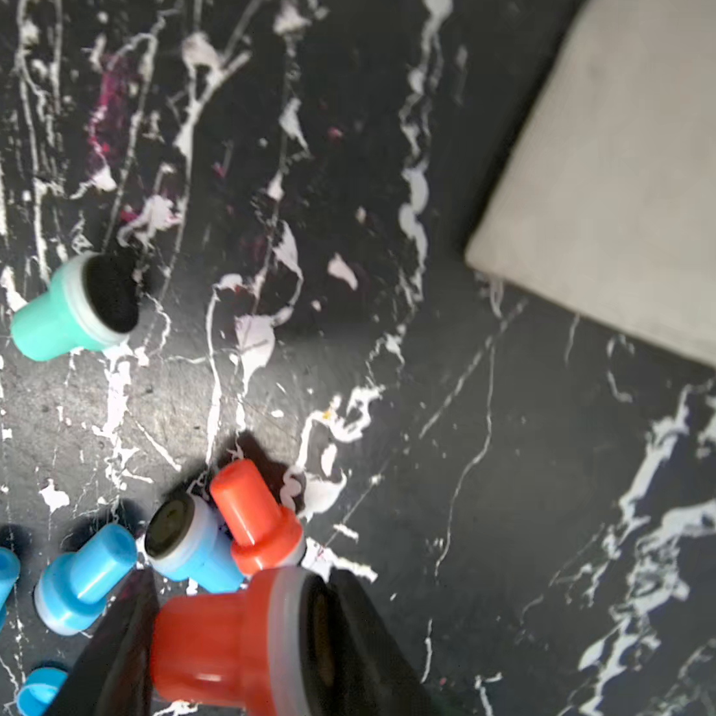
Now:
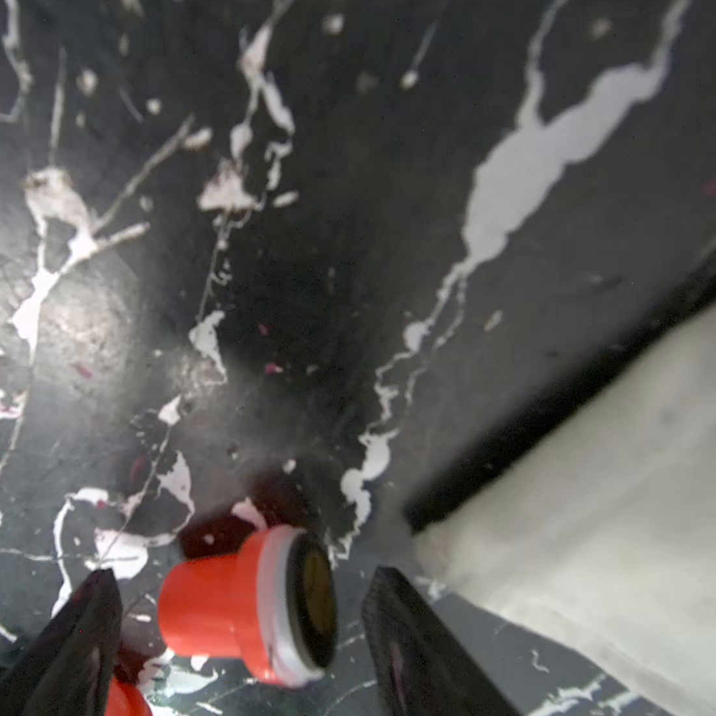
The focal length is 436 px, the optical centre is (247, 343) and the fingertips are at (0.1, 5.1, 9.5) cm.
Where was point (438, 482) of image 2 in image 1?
[469, 205]
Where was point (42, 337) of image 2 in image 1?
[194, 151]
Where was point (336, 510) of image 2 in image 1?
[402, 248]
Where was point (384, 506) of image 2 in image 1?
[436, 237]
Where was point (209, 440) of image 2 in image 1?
[303, 206]
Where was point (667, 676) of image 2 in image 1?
out of view
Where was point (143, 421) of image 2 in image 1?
[258, 201]
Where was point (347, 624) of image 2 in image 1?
[440, 379]
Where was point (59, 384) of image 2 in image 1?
[205, 184]
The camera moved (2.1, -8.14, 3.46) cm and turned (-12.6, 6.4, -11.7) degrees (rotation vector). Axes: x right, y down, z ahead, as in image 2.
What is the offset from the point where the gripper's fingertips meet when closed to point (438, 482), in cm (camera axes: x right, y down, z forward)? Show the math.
Same point in image 1: (469, 205)
Lens distortion: small
With the camera's turn undone = (469, 205) rotated by (12.6, -6.4, 11.7) degrees = (460, 148)
Shift in y = 148 - 482 = -334 px
Pixels from centre = 148 - 343 = -195 px
Depth = (focal length × move down - pixels from centre × move ahead) / shift = (436 × (-8.14) - (-195) × 3.46) / (-334) = (-3549.04 - (-674.7)) / (-334) = -2874.34 / (-334) = 8.6 cm
Right of the camera = (x - centre x) × depth / focal length = (438 - 247) × 8.6 / 436 = 3.8 cm
Down from the camera = (y - centre y) × depth / focal length = (482 - 343) × 8.6 / 436 = 2.7 cm
Offset = (right, down, depth) - fingertips = (3.8, 2.7, 8.6) - (0.1, 5.1, 9.5) = (3.7, -2.4, -0.9) cm
Would closing now pinch that exact spot? no
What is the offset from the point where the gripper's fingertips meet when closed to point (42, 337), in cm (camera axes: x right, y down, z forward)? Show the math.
Same point in image 1: (194, 151)
Lens distortion: small
With the camera's turn undone = (194, 151) rotated by (12.6, -6.4, 11.7) degrees = (190, 4)
Shift in y = 4 - 337 = -333 px
Pixels from centre = 4 - 343 = -339 px
Depth = (focal length × move down - pixels from centre × move ahead) / shift = (436 × (-8.14) - (-339) × 3.46) / (-333) = (-3549.04 - (-1172.94)) / (-333) = -2376.1 / (-333) = 7.1 cm
Right of the camera = (x - centre x) × depth / focal length = (42 - 247) × 7.1 / 436 = -3.3 cm
Down from the camera = (y - centre y) × depth / focal length = (337 - 343) × 7.1 / 436 = -0.1 cm
Offset = (right, down, depth) - fingertips = (-3.3, -0.1, 7.1) - (0.1, 5.1, 9.5) = (-3.4, -5.2, -2.4) cm
Would closing now pinch that exact spot? no
